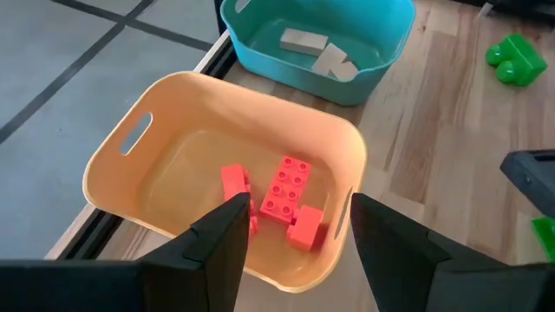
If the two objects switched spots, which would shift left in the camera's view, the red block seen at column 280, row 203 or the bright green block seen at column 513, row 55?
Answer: the bright green block
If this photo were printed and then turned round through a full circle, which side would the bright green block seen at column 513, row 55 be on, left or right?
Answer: right
